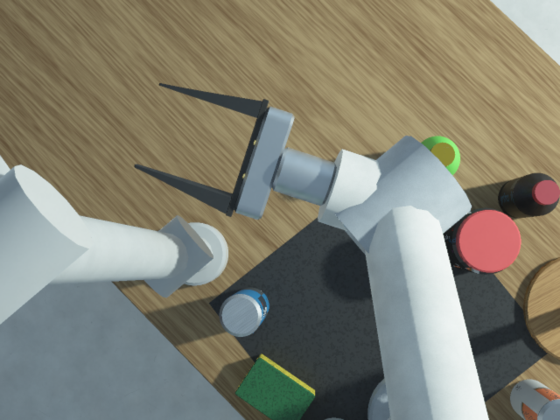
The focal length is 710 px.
Input: What's the depth to the jar at [483, 241]? Answer in cm. Roughly is fine.
Output: 88
Input: What's the distance between the bottle at [528, 196] and the sponge at [275, 391]? Answer in cm. Roughly is fine.
Output: 42
Input: Tell me the distance from the viewpoint to the bottle at [528, 196]. Answer in cm. Roughly is fine.
Output: 89
Input: Tell me the distance from the viewpoint to the can at [244, 311]. Answer in cm. Roughly is fine.
Output: 88
Input: Along the viewing direction, how far away is pixel [192, 22]? Answer in cm. Roughly is fine.
Output: 104
Input: how much further back is pixel [80, 93] compared to pixel [542, 205]
Answer in cm. Roughly is fine.
Output: 16
Input: Which is further into the scene, pixel [351, 146] or pixel [227, 413]?
Output: pixel [227, 413]
